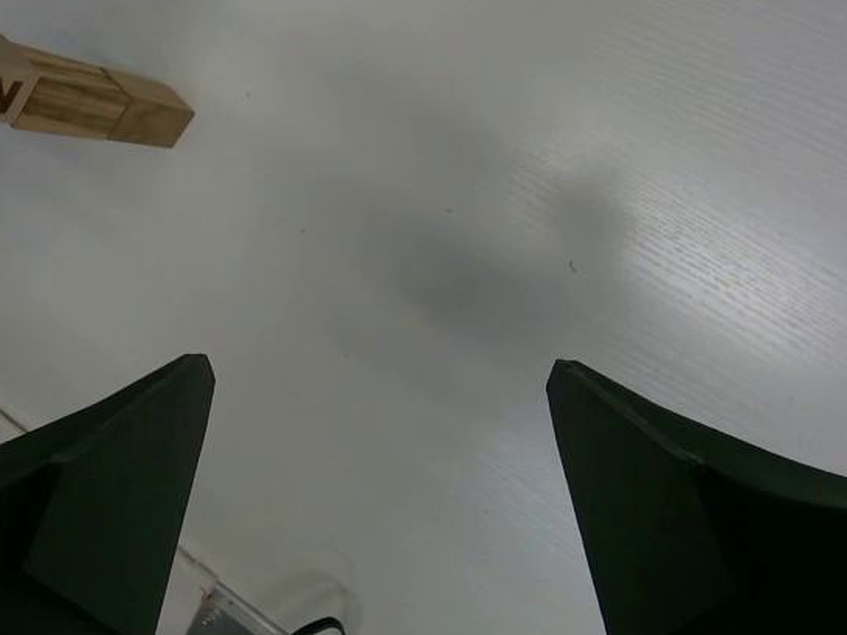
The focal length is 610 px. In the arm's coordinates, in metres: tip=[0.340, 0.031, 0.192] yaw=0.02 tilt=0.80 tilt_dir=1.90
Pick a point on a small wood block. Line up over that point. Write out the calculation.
Small wood block: at (155, 117)
Where the gripper would land: (489, 289)
Gap right in the picture ≈ -0.193 m
Gap up in the picture ≈ 0.102 m
Picture right, in the arm's axes = (cos(yaw), sin(yaw)) = (cos(0.02), sin(0.02)) = (1.000, 0.020)
Picture up, in the arm's axes = (-sin(yaw), cos(yaw)) = (-0.020, 1.000)
Move = gap right × picture right + gap up × picture up = -0.193 × (1.000, 0.020) + 0.102 × (-0.020, 1.000) = (-0.195, 0.098) m
New position = tip + move = (0.340, 0.031) + (-0.195, 0.098) = (0.145, 0.129) m
Distance to move = √((-0.195)² + 0.098²) = 0.218 m
Already lined up (within 0.02 m)? 0.218 ≥ 0.02, so no
